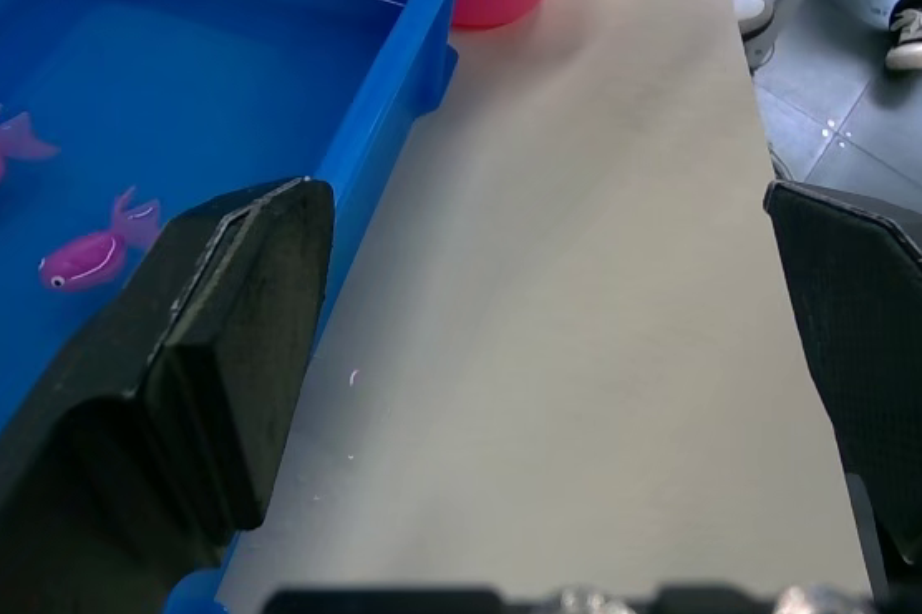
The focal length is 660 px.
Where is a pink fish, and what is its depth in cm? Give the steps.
Pixel: (90, 261)
Opposite edges: (55, 288), (158, 204)
Apparent size = sqrt((158 - 55)^2 + (288 - 204)^2) = 133 px
Actual size: about 3.8 cm
Distance from the camera = focal length * actual size / apparent size = 660 * 3.8 / 133 = 18.9 cm
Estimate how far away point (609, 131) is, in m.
0.291
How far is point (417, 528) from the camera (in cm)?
18.6
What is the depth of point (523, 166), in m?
0.269
